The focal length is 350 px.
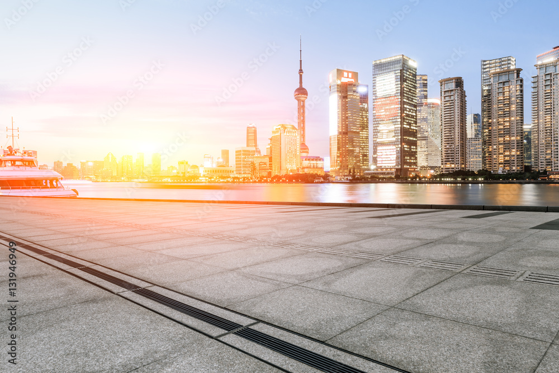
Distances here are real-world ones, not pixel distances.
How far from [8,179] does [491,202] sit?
7164 cm

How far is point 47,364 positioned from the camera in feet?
11.1

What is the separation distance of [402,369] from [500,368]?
2.89ft

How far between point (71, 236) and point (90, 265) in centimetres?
509

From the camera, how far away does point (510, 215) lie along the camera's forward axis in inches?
614

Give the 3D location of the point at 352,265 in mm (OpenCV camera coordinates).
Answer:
(1454, 1571, 7070)

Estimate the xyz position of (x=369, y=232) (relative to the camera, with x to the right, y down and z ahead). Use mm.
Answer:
(2889, 1467, 11352)

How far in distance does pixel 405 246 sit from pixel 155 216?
13151 mm

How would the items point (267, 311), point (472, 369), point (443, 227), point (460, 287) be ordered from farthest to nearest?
point (443, 227), point (460, 287), point (267, 311), point (472, 369)

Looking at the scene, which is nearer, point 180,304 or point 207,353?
point 207,353

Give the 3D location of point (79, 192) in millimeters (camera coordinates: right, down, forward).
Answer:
(-43379, 1335, 77000)

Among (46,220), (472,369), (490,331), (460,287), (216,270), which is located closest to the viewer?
(472,369)

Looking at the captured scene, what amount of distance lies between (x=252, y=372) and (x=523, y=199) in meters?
36.8

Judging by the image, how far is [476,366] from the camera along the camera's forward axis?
10.6 ft

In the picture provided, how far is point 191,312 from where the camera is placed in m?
4.68

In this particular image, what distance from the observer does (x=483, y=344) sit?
144 inches

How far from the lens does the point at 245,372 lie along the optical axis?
319 centimetres

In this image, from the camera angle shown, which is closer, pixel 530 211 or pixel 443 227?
pixel 443 227

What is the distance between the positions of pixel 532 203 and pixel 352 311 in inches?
1063

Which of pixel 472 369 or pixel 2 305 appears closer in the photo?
pixel 472 369

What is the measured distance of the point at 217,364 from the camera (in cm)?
333

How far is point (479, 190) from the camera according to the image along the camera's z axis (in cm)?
6334

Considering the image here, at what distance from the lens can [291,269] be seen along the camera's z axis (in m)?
6.88
